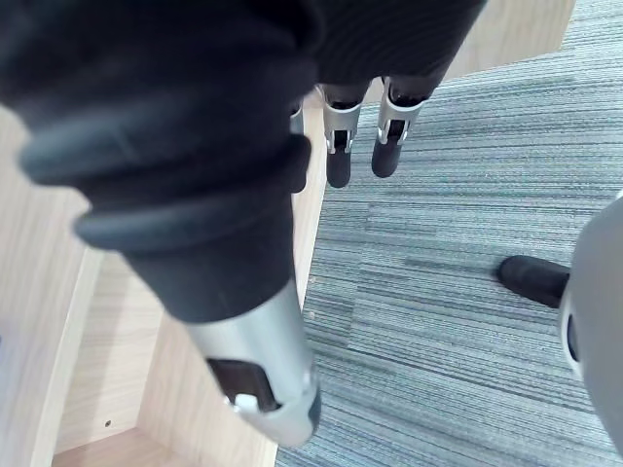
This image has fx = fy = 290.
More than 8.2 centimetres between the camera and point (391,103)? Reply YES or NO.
YES
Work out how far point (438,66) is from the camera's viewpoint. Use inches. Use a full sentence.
From the lens, point (438,66) is about 3.2 inches away.
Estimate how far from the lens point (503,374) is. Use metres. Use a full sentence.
From where the picture was taken, point (503,374) is about 0.481 metres away.
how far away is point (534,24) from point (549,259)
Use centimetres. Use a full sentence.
The estimated distance from point (534,24) to point (549,259) is 37.3 centimetres.
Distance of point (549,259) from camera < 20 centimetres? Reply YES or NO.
NO
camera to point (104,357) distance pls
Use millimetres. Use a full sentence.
The z-distance from the camera to point (104,357) is 613 millimetres.
